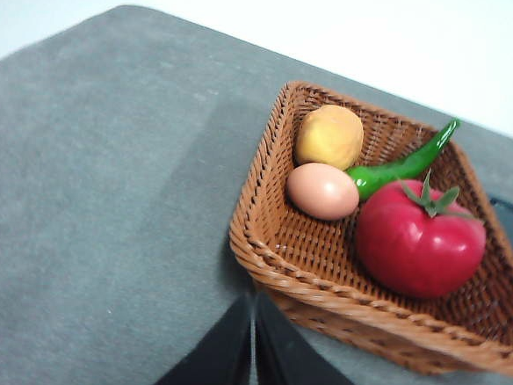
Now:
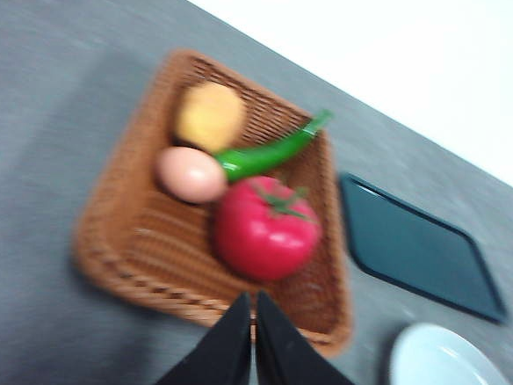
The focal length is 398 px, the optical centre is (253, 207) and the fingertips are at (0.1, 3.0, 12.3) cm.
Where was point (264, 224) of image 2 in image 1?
[419, 226]
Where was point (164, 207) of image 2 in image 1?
[298, 226]
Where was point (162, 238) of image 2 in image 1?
[299, 254]
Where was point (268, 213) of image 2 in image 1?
[421, 214]
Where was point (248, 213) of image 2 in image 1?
[397, 215]
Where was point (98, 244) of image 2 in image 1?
[256, 240]
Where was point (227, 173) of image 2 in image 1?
[358, 189]
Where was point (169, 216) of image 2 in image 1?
[304, 234]
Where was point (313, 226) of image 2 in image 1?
[477, 226]
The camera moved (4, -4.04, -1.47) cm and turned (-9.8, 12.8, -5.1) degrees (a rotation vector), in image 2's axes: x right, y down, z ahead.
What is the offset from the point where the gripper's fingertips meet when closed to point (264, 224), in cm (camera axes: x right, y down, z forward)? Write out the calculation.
In image 1: (419, 226)
Lens distortion: small
Corrected for the turn = (419, 226) rotated by (9.8, -12.8, 5.1) degrees = (323, 168)
Parallax in x = 323 - 264 = 59 px
Pixels from centre = 323 - 253 = 70 px
Depth = (focal length * move right - pixels from centre * move ahead) / parallax = (398 * 4 - 70 * (-1.47)) / 59 = (1592 - (-102.9)) / 59 = 1694.9 / 59 = 28.7 cm
Right of the camera = (x - centre x) * depth / focal length = (264 - 253) * 28.7 / 398 = 0.8 cm
Down from the camera = (y - centre y) * depth / focal length = (224 - 207) * 28.7 / 398 = 1.2 cm
Offset = (right, down, depth) - fingertips = (0.8, 1.2, 28.7) - (0.1, 3.0, 12.3) = (0.7, -1.8, 16.4) cm
Is that point where the fingertips would close? no
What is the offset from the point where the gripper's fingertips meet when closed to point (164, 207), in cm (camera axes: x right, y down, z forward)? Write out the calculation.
In image 1: (298, 226)
Lens distortion: small
Corrected for the turn = (298, 226) rotated by (9.8, -12.8, 5.1) degrees = (210, 157)
Parallax in y = 157 - 207 = -50 px
Pixels from centre = 157 - 207 = -50 px
Depth = (focal length * move down - pixels from centre * move ahead) / parallax = (398 * (-4.04) - (-50) * (-1.47)) / (-50) = (-1607.92 - 73.5) / (-50) = -1681.42 / (-50) = 33.6 cm
Right of the camera = (x - centre x) * depth / focal length = (164 - 253) * 33.6 / 398 = -7.5 cm
Down from the camera = (y - centre y) * depth / focal length = (207 - 207) * 33.6 / 398 = 0.0 cm
Offset = (right, down, depth) - fingertips = (-7.5, 0.0, 33.6) - (0.1, 3.0, 12.3) = (-7.6, -3.0, 21.3) cm
Is that point where the fingertips would close? no
